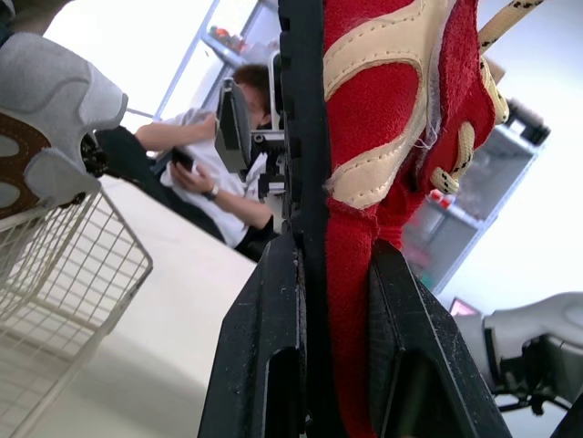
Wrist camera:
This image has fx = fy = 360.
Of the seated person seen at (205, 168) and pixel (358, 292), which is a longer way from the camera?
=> The seated person seen at (205, 168).
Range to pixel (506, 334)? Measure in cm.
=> 28.9 cm.
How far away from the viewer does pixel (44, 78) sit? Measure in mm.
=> 166 mm.
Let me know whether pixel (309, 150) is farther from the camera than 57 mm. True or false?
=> True.
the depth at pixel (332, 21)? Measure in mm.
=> 86 mm.
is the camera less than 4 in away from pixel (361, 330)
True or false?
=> True.
